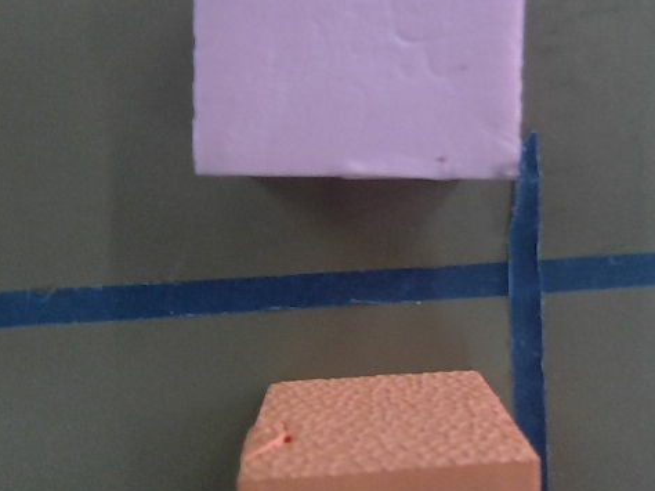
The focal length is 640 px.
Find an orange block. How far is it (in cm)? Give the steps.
Position in the image: (424, 440)
Edges: (246, 440), (525, 440)
Size in the image = 525 - 246 = 279 px
Physical size ~ 5.9 cm
Distance = focal length * physical size / size in the image = 640 * 5.9 / 279 = 13.5 cm
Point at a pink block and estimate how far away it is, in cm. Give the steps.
Position in the image: (359, 3)
Edges: (195, 11), (523, 19)
Size in the image = sqrt((523 - 195)**2 + (19 - 11)**2) = 328 px
Physical size ~ 6.3 cm
Distance = focal length * physical size / size in the image = 640 * 6.3 / 328 = 12.3 cm
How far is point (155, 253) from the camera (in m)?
0.179
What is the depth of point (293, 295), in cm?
18.2
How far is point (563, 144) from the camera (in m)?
0.189
